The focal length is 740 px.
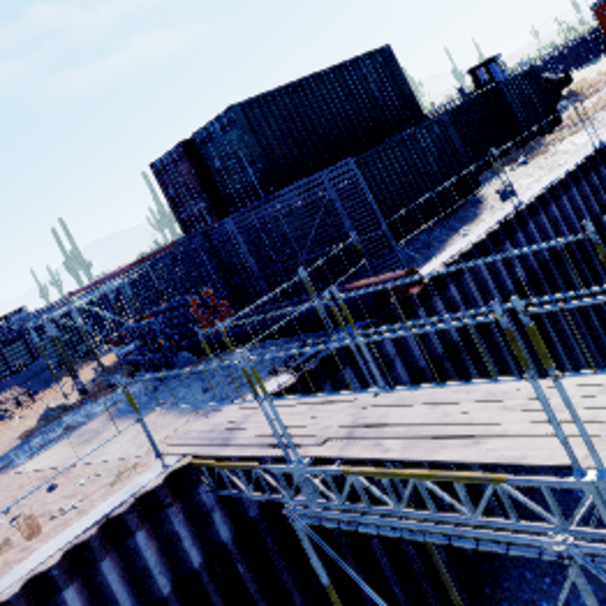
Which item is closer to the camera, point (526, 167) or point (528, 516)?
point (528, 516)

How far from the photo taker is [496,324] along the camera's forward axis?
49.4 feet

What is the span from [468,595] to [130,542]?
20.3ft

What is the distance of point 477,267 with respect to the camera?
1488 cm

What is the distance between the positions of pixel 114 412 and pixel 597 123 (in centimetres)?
1594

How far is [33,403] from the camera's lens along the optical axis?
2699 centimetres

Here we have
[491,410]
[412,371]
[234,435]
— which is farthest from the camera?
[412,371]

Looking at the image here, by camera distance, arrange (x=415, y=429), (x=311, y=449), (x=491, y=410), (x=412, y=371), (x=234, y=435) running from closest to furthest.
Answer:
(x=491, y=410) → (x=415, y=429) → (x=311, y=449) → (x=234, y=435) → (x=412, y=371)

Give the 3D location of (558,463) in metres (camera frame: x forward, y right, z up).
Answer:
(5.88, 1.97, -1.16)

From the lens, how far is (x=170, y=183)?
2251cm

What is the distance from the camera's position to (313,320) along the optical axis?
46.8ft

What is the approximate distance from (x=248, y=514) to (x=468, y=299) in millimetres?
5925

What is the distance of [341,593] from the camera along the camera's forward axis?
488 inches

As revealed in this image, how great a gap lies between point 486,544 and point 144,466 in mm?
6641

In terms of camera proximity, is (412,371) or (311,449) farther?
(412,371)

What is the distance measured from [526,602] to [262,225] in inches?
352

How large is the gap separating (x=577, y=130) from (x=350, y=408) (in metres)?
15.8

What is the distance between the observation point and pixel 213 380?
594 inches

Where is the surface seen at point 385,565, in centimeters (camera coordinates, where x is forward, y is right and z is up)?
(1272, 137, -394)

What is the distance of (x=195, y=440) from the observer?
38.9 feet

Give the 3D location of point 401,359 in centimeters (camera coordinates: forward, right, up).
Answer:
(1364, 181, -88)

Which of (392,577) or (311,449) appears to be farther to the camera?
(392,577)

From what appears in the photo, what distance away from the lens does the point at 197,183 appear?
21.3 metres
